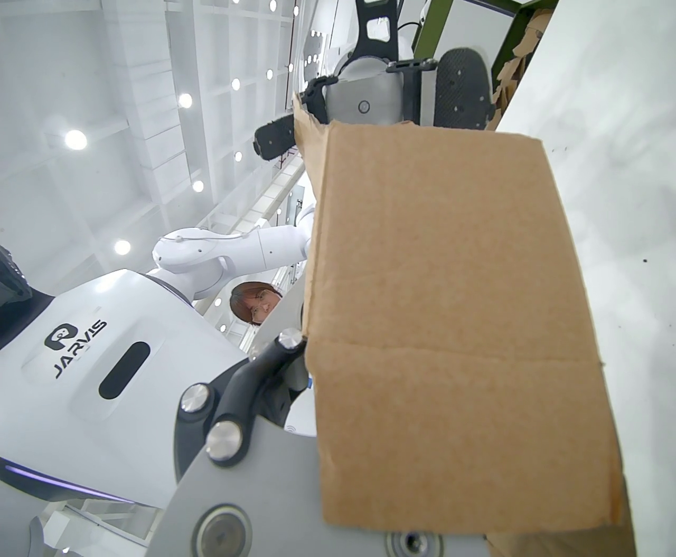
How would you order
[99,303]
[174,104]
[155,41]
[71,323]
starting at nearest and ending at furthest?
[71,323] → [99,303] → [155,41] → [174,104]

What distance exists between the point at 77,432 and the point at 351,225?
0.361 meters

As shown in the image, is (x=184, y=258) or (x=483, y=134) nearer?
(x=483, y=134)

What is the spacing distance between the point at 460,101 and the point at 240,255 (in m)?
0.449

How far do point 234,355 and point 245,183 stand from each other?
597.9 cm

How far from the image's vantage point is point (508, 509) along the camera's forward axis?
0.141ft

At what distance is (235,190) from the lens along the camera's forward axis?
5473 millimetres

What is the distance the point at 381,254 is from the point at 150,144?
195.43 inches

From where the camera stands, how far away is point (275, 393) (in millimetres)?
72

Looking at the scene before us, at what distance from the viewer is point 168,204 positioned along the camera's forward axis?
428.2cm

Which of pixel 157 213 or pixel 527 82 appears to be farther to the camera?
pixel 157 213

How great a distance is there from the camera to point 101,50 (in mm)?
2943

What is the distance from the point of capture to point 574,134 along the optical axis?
26.7 cm

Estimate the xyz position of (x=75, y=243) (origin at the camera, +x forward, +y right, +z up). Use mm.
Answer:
(3169, -3365, 291)

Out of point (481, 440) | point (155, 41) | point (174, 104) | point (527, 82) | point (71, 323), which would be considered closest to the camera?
point (481, 440)

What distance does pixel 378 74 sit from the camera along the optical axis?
171mm

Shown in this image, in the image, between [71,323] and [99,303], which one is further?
[99,303]

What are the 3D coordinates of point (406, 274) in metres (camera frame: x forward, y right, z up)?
(0.063, 0.019, -0.002)

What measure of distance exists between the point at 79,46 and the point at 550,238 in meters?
4.877

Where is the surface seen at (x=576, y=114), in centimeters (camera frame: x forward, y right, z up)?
(26.7, 29.4, 17.8)

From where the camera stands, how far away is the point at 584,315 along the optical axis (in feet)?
0.197

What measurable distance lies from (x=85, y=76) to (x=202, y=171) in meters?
2.001

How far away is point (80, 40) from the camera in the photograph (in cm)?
266.8
